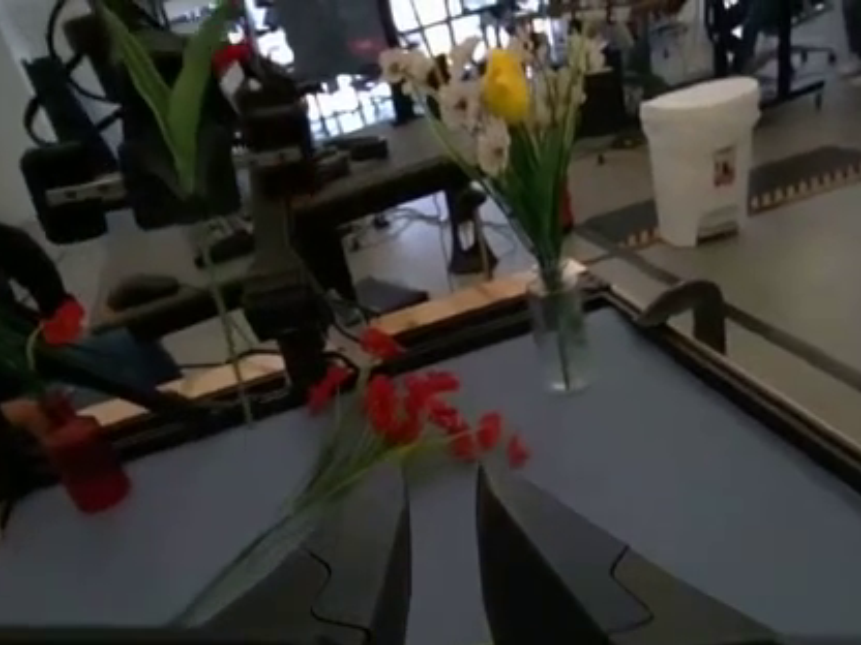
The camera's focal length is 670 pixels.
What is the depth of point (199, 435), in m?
0.79
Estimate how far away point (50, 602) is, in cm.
59.8
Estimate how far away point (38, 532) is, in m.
0.70
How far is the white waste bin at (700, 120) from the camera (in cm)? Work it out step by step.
True span ≈ 63.6 cm
Edge pixels: (697, 85), (720, 232)
Span in pixels = √((720 − 697)² + (232 − 85)²) = 149 px
Depth = focal length × true span / span in pixels = 670 × 63.6 / 149 = 286.0 cm
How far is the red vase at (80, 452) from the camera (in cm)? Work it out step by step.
True span ≈ 12.1 cm
Edge pixels: (57, 404), (108, 508)
Span in pixels = √((108 − 57)² + (508 − 404)²) = 116 px
Depth = focal length × true span / span in pixels = 670 × 12.1 / 116 = 69.9 cm
